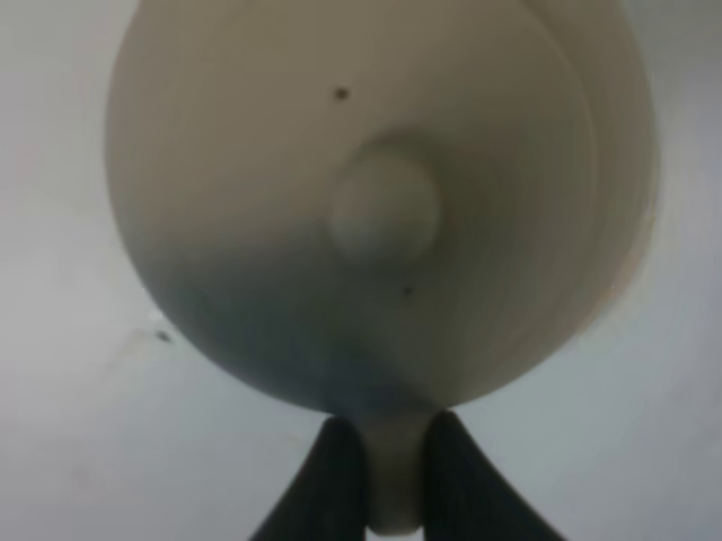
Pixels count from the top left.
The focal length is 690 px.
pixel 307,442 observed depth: 25 centimeters
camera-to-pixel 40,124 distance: 21 centimeters
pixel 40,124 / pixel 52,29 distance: 3 centimeters
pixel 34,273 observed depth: 22 centimeters
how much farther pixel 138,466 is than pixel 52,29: 5 centimeters
